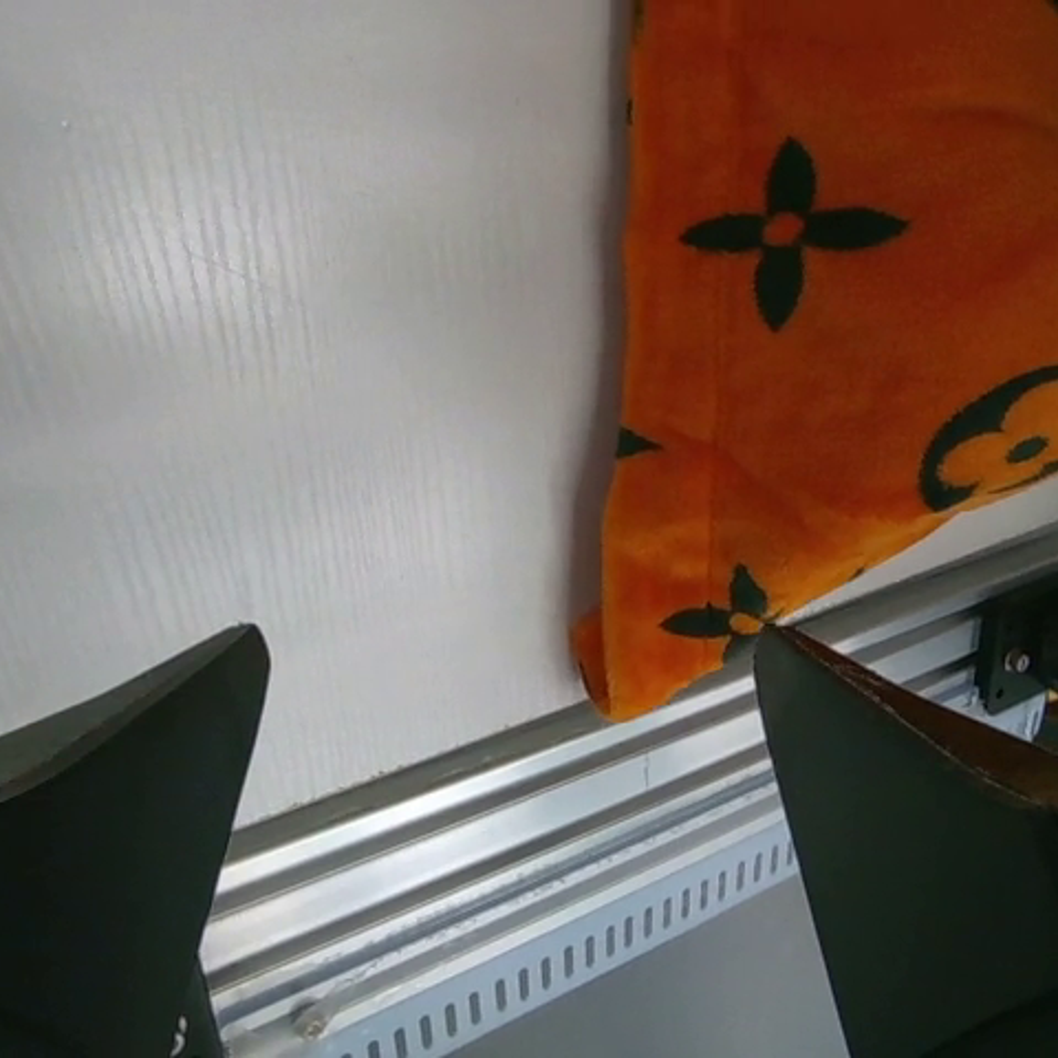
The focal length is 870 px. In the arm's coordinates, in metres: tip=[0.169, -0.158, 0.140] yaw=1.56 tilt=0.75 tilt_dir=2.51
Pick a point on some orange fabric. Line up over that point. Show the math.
Orange fabric: pixel (920, 287)
Spot straight below the gripper: (285, 492)
Gap right in the picture ≈ 0.149 m
Gap up in the picture ≈ 0.060 m
Picture right, in the arm's axes = (cos(yaw), sin(yaw)) = (cos(1.56), sin(1.56)) = (0.011, 1.000)
Picture up, in the arm's axes = (-sin(yaw), cos(yaw)) = (-1.000, 0.011)
Move = gap right · picture right + gap up · picture up = 0.149 · (0.011, 1.000) + 0.060 · (-1.000, 0.011) = (-0.058, 0.150) m
New position = tip + move = (0.169, -0.158) + (-0.058, 0.150) = (0.111, -0.008) m
Length of the move = √((-0.058)² + 0.150²) = 0.161 m
Already lined up (within 0.02 m)? 0.161 ≥ 0.02, so no
